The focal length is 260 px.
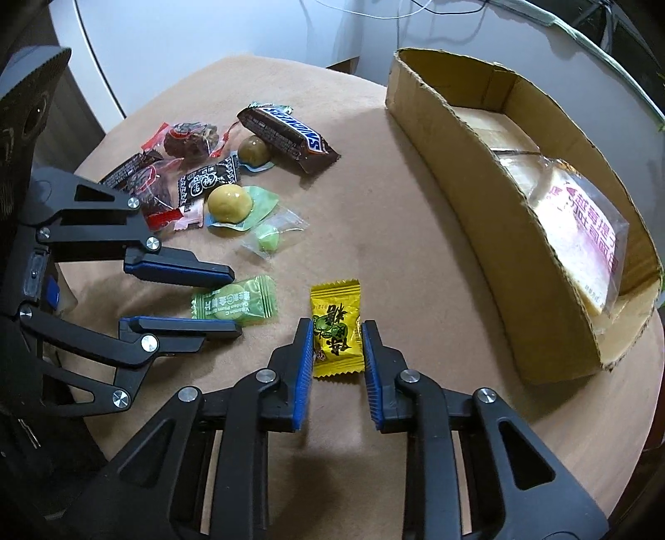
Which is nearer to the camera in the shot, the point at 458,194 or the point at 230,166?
the point at 458,194

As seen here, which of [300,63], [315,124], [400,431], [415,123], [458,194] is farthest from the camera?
[300,63]

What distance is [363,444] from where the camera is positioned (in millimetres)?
100

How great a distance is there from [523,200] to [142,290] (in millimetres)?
214

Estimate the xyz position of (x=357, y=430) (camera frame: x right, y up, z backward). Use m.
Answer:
(0.011, -0.081, -0.103)

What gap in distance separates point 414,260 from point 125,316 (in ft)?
0.617

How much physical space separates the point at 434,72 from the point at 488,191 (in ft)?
0.534

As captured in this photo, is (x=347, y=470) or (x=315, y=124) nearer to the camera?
(x=347, y=470)

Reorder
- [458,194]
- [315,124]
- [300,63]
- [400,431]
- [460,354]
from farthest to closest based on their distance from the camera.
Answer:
[300,63] > [315,124] > [458,194] > [460,354] > [400,431]

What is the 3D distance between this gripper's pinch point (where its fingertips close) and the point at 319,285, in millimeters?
26

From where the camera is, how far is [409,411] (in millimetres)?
63

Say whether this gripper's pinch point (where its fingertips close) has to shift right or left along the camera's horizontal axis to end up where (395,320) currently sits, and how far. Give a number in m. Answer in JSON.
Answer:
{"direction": "right", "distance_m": 0.031}

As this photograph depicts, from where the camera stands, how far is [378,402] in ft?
0.223

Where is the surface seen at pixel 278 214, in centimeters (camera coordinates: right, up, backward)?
(-3.5, 2.9, -15.6)

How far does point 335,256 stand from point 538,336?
0.382 feet

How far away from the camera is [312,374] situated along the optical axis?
112 mm

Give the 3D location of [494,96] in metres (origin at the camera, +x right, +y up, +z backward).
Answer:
(0.180, 0.185, -0.200)

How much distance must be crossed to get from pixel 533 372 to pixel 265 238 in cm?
16.5

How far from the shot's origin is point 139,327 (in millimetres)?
81

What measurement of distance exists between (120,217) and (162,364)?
0.084 m

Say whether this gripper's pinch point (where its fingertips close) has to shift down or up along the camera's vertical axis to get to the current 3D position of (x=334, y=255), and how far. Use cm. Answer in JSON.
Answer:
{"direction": "up", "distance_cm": 4.0}

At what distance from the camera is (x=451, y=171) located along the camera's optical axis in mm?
137

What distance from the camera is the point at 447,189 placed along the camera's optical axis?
15.3cm

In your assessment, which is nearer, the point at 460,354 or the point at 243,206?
the point at 460,354

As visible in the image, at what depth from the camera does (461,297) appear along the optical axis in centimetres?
13.2

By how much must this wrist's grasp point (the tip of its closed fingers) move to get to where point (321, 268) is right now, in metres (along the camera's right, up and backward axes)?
(-0.009, 0.033, -0.011)

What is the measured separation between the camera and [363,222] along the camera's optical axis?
0.153 meters
